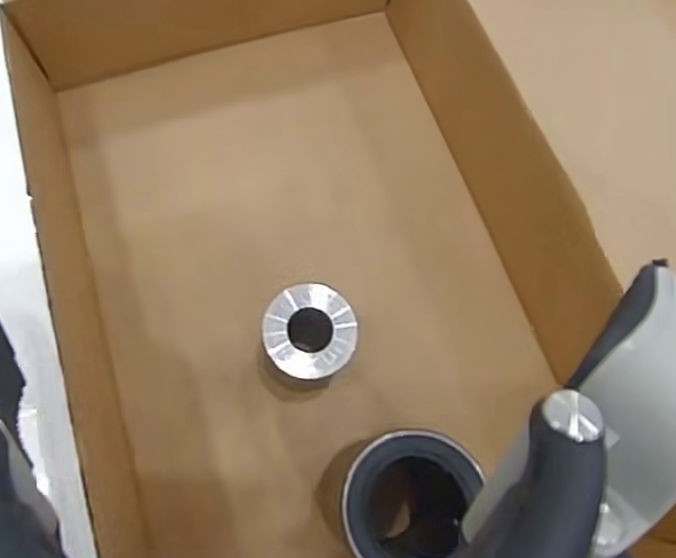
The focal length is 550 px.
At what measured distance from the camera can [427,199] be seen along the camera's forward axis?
0.291m

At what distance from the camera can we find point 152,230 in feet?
0.889

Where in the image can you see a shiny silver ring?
[312, 332]

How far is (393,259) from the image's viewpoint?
0.279 metres

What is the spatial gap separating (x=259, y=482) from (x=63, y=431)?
93 millimetres

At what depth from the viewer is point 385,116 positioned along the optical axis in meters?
0.303

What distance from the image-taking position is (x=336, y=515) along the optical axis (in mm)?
243

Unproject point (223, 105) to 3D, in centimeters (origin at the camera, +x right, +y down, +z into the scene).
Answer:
(-6.5, -9.7, 29.5)

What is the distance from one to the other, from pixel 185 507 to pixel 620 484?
197mm

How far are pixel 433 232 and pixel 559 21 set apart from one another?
0.406ft

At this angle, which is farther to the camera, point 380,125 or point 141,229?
point 380,125

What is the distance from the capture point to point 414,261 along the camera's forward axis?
11.03 inches

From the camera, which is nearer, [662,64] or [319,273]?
[319,273]

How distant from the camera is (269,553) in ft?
0.772

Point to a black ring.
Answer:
(407, 498)

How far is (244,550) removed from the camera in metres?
0.235

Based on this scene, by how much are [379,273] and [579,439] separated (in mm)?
197

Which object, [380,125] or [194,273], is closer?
[194,273]

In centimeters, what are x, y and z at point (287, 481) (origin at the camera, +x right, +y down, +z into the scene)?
(-2.4, 8.9, 24.4)
